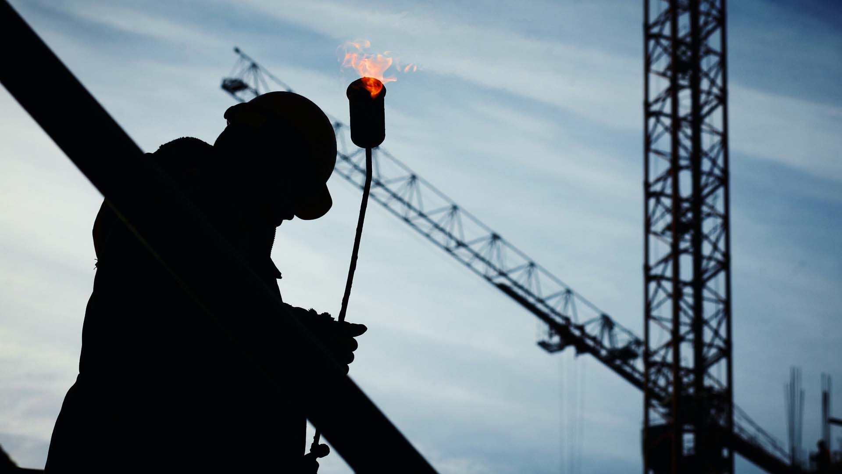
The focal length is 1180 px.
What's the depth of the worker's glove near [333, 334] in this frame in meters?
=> 2.53 m.
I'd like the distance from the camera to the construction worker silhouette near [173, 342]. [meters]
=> 2.31 m.
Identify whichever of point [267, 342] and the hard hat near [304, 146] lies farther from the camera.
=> The hard hat near [304, 146].
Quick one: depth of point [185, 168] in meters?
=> 2.57 m.
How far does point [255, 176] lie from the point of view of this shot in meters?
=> 2.61 m.
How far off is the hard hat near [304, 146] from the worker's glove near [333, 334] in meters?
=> 0.45 m.
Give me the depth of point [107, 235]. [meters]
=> 2.37 m.
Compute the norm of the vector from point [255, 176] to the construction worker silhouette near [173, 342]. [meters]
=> 0.47 m.
